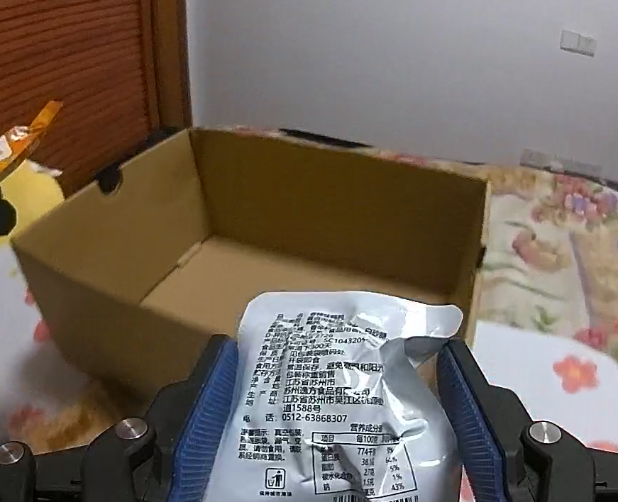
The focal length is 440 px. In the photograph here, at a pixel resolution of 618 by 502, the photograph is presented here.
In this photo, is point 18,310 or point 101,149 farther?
point 101,149

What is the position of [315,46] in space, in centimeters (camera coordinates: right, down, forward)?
(2.0, -98.3, 194.1)

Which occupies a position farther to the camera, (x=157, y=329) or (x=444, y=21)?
(x=444, y=21)

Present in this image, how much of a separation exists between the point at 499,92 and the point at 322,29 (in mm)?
882

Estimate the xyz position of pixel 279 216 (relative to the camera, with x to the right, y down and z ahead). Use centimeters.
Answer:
(-2.9, -3.5, 43.9)

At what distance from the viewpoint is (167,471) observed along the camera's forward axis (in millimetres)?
68

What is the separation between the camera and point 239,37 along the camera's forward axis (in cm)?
203.8

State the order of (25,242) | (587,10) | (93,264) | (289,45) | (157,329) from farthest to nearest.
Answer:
(289,45)
(587,10)
(93,264)
(25,242)
(157,329)

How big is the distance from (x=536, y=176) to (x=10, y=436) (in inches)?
52.98

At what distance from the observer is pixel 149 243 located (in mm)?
400

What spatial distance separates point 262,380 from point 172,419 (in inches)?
1.13

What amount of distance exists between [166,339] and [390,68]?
194.8 centimetres

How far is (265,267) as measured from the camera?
441 millimetres

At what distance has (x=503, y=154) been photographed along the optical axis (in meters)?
1.926

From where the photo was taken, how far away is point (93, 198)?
1.077 ft

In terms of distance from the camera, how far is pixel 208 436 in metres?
0.086

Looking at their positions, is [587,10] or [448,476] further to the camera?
[587,10]

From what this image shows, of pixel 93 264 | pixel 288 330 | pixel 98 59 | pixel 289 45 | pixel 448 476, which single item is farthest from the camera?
pixel 289 45

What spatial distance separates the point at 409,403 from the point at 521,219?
1.089 m

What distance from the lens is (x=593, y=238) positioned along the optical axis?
37.95 inches

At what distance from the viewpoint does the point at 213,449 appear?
89mm

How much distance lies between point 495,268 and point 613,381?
23.60 inches

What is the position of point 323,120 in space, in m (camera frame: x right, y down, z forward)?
(0.072, -0.662, 2.154)
